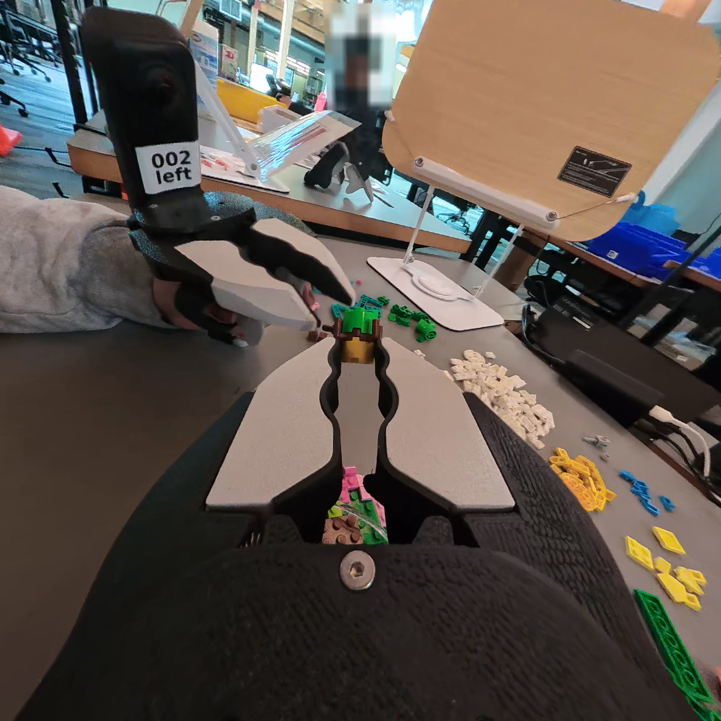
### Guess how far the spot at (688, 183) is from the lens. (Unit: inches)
108.2 in

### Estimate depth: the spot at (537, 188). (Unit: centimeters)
40.1 cm

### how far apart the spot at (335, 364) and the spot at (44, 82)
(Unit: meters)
6.465 m

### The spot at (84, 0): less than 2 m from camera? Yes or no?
yes

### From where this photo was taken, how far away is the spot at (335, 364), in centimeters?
11.3 cm

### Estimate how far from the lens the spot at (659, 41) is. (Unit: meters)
0.337 m

